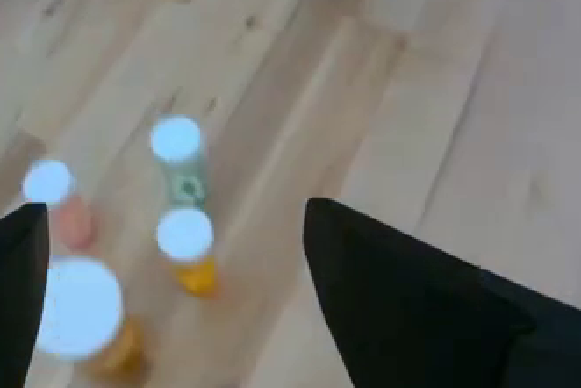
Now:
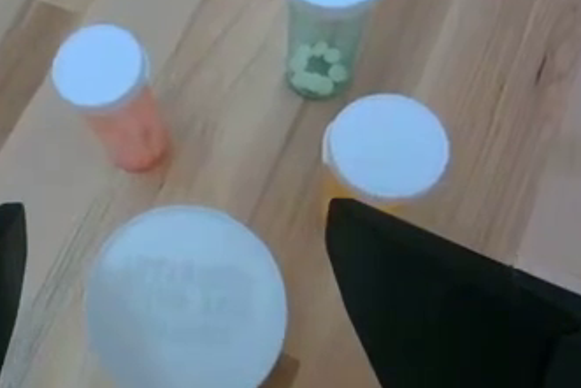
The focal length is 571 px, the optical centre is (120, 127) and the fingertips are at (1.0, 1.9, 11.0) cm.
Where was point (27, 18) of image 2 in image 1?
[17, 145]
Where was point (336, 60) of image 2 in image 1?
[198, 185]
